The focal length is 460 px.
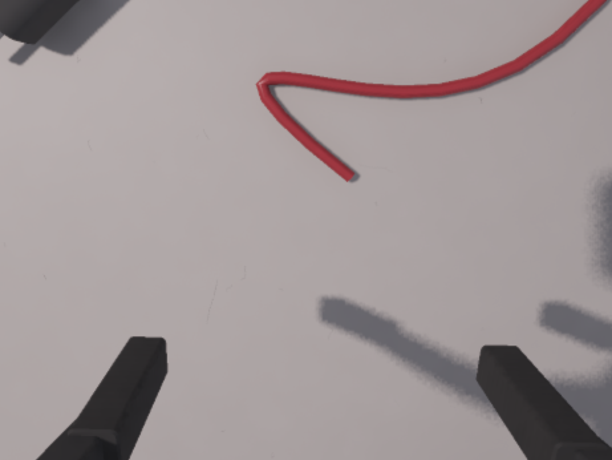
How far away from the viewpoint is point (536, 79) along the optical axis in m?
0.19

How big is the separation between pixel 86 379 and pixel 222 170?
124mm

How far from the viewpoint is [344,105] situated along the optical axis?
19.1 cm

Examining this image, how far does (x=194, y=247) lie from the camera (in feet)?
0.67

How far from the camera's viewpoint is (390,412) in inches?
9.06

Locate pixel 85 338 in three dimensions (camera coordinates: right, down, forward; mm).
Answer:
(-106, 52, 213)

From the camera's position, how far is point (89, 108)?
0.610 ft

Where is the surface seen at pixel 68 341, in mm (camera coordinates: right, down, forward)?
(-114, 53, 213)

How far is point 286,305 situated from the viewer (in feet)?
0.70

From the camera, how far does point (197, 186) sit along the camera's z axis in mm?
197

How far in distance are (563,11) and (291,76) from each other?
0.11 m

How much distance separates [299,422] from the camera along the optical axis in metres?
0.23

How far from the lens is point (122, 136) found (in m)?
0.19

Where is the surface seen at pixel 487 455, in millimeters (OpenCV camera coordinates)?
(92, 115, 239)
